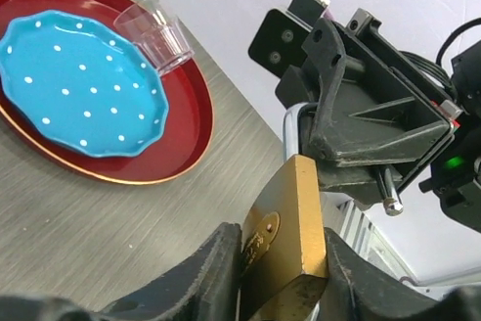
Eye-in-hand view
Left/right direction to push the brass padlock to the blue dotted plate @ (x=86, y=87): left.
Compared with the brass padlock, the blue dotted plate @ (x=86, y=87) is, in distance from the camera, farther.
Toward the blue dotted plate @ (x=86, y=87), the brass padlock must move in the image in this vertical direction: up.
